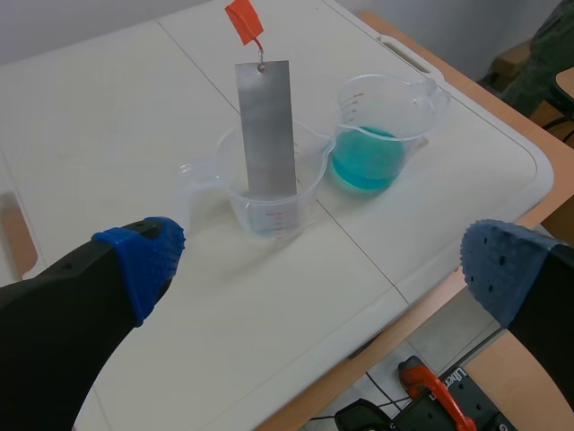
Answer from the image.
Which is nearer to us in this shot, the point at x=479, y=61 or the point at x=362, y=81?
Answer:
The point at x=362, y=81
Is the point at x=456, y=327 at less than 0.74 meters from the camera? Write 1 for yes and 0 for no.
Answer:
0
Pick the farther one: the point at x=447, y=377 or the point at x=488, y=195.
Answer:
The point at x=447, y=377
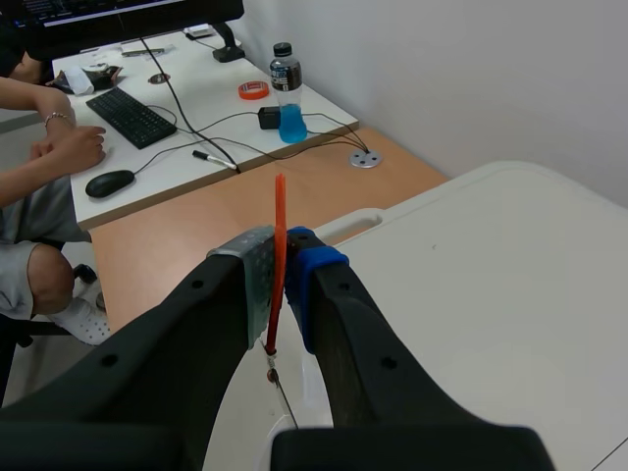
Which is nearer to us in this shot, the point at x=75, y=29 or the point at x=83, y=74?
Answer:
The point at x=75, y=29
Is the point at x=444, y=259 at less than 0.48 meters from the camera? Write 1 for yes and 0 for no.
Answer:
1
Pick the farther one: the point at x=538, y=414 or the point at x=386, y=27.
Answer:
The point at x=386, y=27
